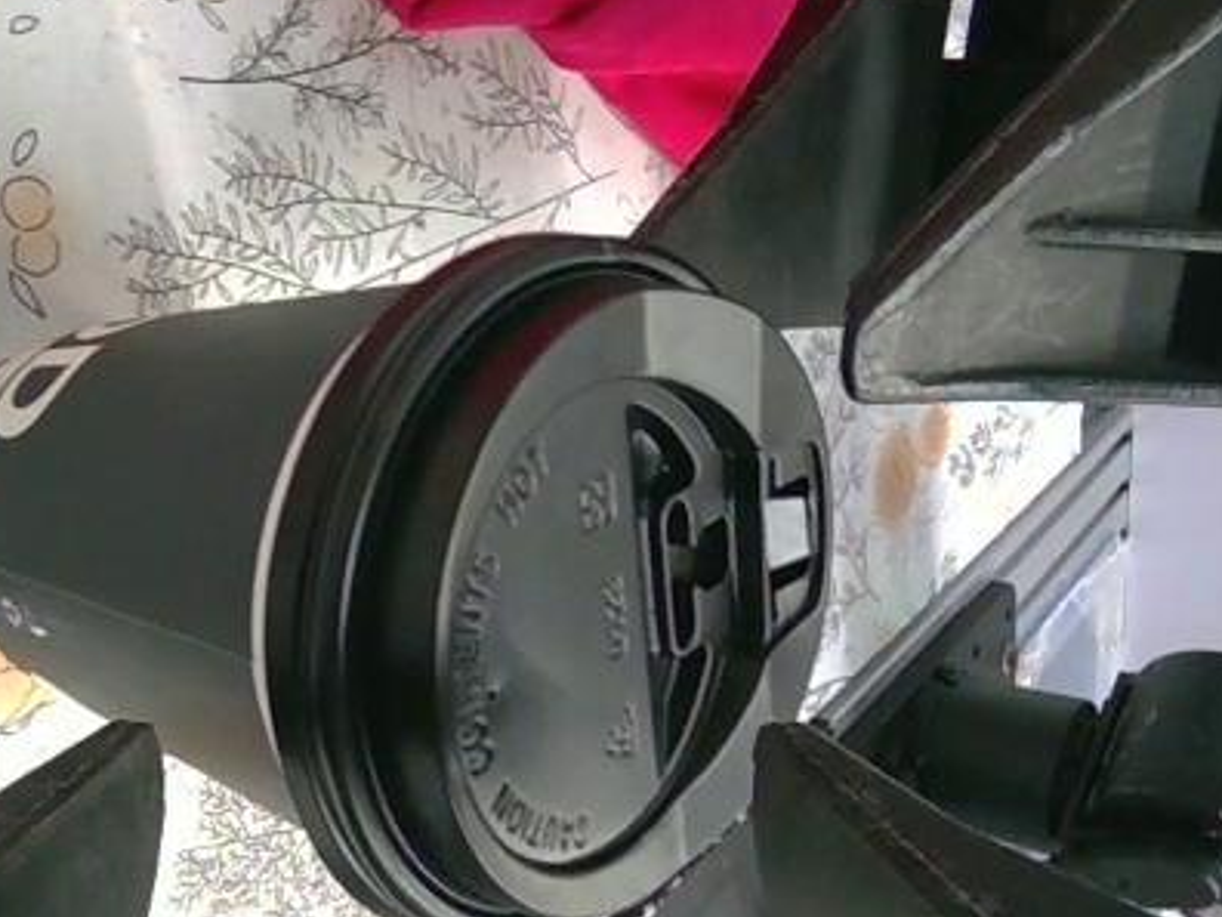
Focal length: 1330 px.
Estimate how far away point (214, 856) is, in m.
0.27
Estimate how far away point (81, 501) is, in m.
0.16
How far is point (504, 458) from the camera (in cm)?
12.9
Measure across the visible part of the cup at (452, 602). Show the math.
Real size: about 10.6 cm
Edge pixels: (60, 690), (832, 519)
Apparent size = sqrt((832 - 60)^2 + (690 - 519)^2) = 791 px
